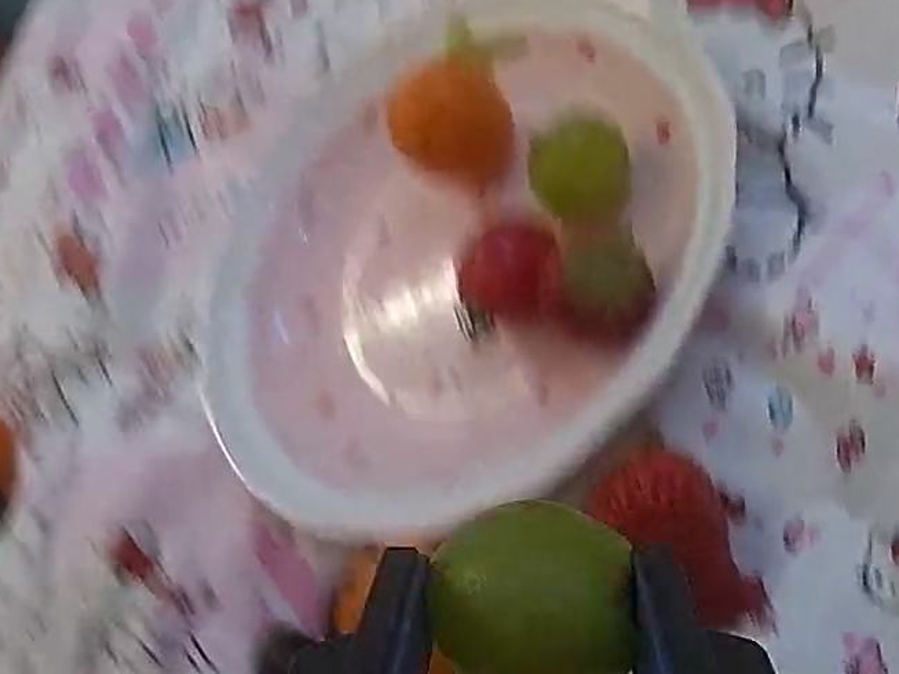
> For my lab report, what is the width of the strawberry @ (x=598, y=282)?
3.0cm.
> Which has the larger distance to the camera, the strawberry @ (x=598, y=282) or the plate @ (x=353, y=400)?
The plate.
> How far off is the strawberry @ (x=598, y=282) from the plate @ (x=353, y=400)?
10.6cm.
